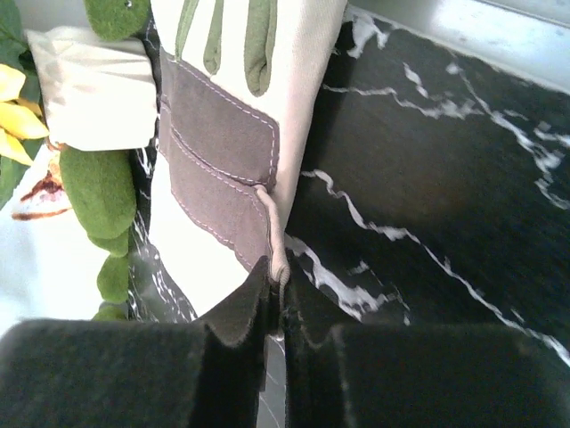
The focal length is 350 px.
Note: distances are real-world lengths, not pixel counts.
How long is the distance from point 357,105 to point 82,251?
0.392 metres

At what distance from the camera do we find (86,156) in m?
0.283

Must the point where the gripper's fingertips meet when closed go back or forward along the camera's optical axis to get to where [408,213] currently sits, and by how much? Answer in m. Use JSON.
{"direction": "back", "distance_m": 0.034}

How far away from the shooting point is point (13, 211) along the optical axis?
0.334m

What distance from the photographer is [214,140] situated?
0.172 metres

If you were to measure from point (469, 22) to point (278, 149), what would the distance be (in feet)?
0.248

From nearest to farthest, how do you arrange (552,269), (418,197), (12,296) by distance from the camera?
(552,269)
(418,197)
(12,296)

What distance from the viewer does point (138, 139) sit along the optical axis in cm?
27.0

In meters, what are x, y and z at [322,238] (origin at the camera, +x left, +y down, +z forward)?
(-0.016, 0.009, 0.149)

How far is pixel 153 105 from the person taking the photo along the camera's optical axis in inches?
10.00

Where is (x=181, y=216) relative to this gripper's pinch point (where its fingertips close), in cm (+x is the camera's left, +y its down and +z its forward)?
(6.5, -2.1, 7.7)

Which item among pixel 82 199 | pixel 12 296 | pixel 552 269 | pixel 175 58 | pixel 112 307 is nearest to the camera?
pixel 552 269

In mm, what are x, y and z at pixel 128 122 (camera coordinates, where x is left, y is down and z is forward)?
(114, -69, 252)

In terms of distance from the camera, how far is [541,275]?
0.089 m

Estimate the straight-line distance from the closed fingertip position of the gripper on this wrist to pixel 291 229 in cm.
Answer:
2.1

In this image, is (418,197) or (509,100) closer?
(509,100)

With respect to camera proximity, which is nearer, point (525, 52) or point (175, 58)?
point (525, 52)

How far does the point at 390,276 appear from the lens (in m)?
0.126

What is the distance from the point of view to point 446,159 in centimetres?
10.2

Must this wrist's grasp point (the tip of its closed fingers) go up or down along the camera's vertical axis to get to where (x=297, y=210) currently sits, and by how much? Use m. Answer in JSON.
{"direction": "up", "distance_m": 0.023}

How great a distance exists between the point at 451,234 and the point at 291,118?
7.0 centimetres

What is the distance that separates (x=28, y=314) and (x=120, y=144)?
11.40 inches

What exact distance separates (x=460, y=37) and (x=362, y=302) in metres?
0.096

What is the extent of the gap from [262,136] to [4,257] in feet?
1.180

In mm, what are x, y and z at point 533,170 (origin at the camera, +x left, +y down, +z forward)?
(-62, -12, 86)

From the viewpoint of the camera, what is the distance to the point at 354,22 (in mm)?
117

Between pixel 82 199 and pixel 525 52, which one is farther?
pixel 82 199
